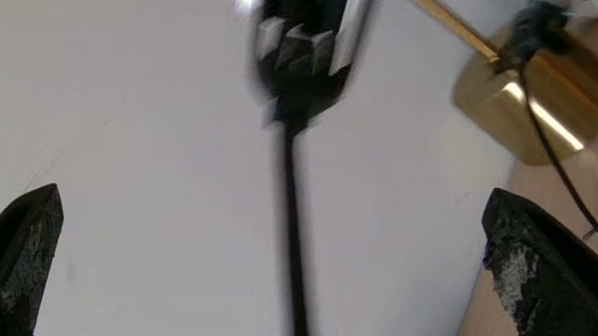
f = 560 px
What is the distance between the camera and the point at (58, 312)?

Approximately 38 cm.

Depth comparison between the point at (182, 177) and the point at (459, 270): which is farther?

The point at (459, 270).

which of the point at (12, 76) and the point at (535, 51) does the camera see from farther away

The point at (535, 51).

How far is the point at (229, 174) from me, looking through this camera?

Approximately 48 cm.

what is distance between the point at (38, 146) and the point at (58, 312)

Approximately 13 cm.

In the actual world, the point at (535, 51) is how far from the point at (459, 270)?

Approximately 21 cm.

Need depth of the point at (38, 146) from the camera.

Approximately 42 cm.

